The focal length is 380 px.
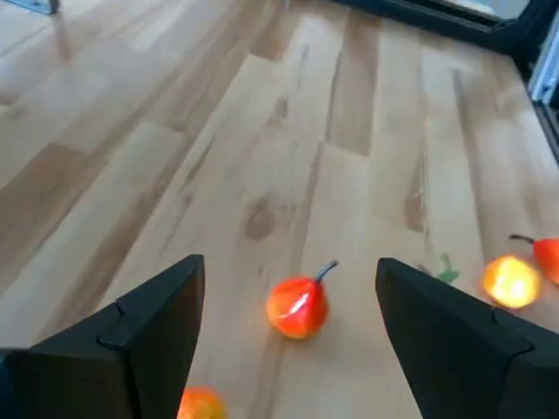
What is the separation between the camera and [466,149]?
0.353 metres

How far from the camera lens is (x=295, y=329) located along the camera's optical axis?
0.614 ft

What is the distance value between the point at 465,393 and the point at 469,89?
0.443 m

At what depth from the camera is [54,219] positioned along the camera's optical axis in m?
0.207

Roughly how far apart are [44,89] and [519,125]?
0.449 metres

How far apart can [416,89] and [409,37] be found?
0.427 feet

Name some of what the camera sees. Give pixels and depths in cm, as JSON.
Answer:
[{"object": "small red fruit", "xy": [297, 307], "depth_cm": 18.6}]

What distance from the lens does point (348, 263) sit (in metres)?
0.238

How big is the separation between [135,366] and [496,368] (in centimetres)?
5.8

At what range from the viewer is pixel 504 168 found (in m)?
0.348

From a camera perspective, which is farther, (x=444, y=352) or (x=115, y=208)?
(x=115, y=208)

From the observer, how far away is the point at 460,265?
0.849 feet

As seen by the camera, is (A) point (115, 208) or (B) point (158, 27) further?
(B) point (158, 27)

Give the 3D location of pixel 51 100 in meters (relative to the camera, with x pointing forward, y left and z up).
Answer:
(0.268, 0.169, 0.081)

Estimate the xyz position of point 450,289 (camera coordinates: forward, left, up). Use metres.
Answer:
(0.085, -0.037, -0.018)

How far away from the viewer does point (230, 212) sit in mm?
242

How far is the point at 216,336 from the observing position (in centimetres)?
18.9

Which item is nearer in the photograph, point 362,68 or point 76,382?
point 76,382
